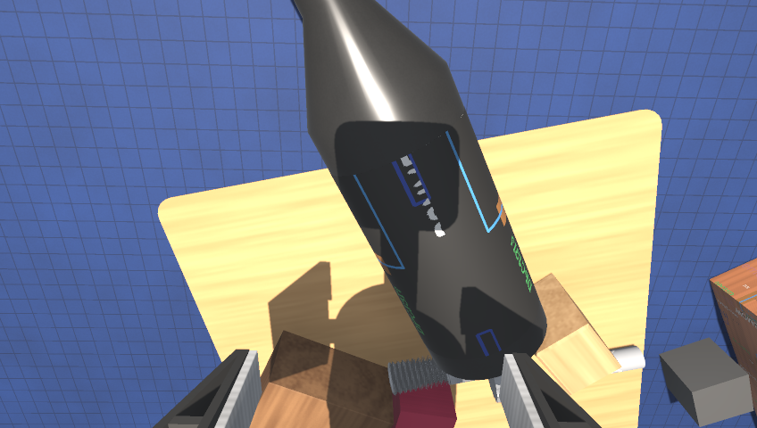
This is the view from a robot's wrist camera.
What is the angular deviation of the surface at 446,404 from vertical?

Approximately 0 degrees

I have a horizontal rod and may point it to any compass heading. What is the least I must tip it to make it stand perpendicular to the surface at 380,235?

Approximately 48 degrees

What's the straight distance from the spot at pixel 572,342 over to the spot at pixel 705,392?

Approximately 11.7 centimeters

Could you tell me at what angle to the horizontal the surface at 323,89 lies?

Approximately 44 degrees

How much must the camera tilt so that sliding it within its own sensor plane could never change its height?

Approximately 24 degrees

